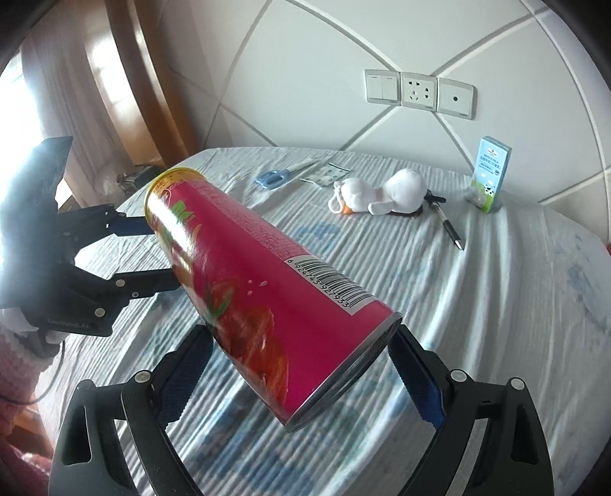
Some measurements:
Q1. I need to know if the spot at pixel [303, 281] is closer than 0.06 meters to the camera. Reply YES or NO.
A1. NO

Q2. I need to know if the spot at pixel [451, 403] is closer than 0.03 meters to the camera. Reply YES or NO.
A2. NO

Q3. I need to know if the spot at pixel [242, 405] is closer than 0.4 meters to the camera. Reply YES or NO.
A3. YES

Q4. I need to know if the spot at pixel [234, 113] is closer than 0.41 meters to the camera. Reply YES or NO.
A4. NO

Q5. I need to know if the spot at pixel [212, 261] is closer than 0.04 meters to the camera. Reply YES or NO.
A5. NO

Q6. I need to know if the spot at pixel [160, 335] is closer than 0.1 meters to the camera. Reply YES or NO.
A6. NO

